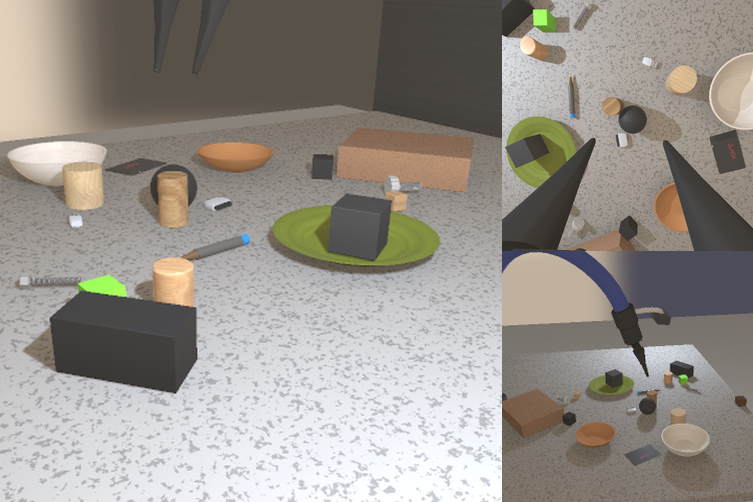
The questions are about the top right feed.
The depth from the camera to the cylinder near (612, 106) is 26.2 cm.
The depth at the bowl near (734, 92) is 28.6 cm.
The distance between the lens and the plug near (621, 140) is 31.9 cm.
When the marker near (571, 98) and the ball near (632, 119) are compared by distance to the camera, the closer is the ball.
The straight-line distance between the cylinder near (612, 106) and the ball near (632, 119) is 4.3 cm.
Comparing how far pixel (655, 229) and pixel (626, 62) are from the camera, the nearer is pixel (626, 62).
